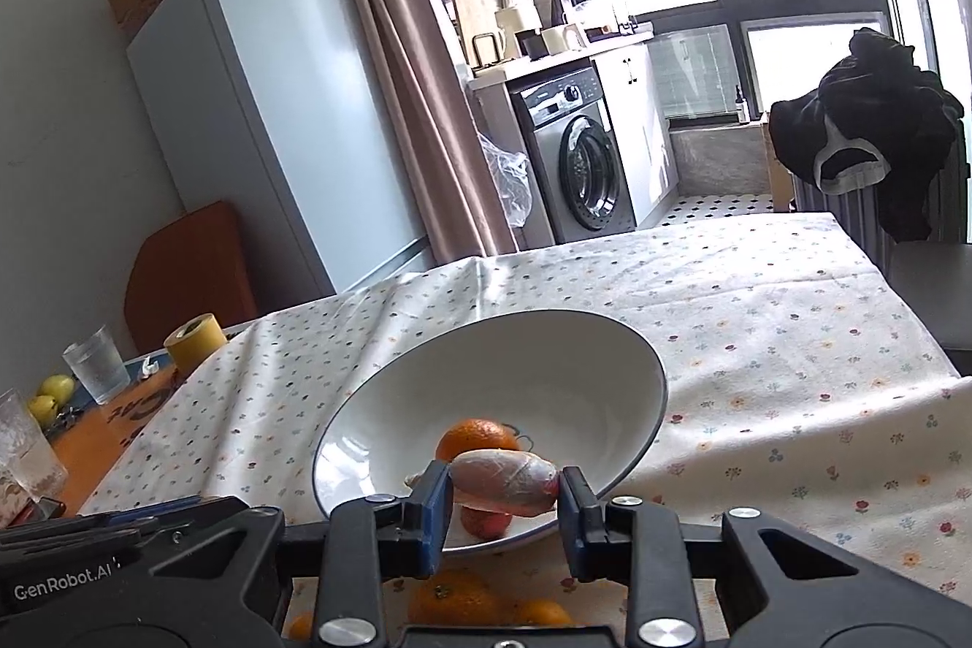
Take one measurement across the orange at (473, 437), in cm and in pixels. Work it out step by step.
Physical size ~ 4.0 cm
Edges: (438, 443), (513, 431)
Apparent size = sqrt((513 - 438)**2 + (443 - 431)**2) = 76 px
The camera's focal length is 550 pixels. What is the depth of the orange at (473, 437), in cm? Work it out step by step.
Depth = focal length * physical size / apparent size = 550 * 4.0 / 76 = 28.9 cm
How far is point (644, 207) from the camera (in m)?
2.391
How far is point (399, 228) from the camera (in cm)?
130.7
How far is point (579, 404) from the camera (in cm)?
32.5
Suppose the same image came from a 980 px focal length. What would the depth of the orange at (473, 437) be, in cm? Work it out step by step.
Depth = focal length * physical size / apparent size = 980 * 4.0 / 76 = 51.6 cm
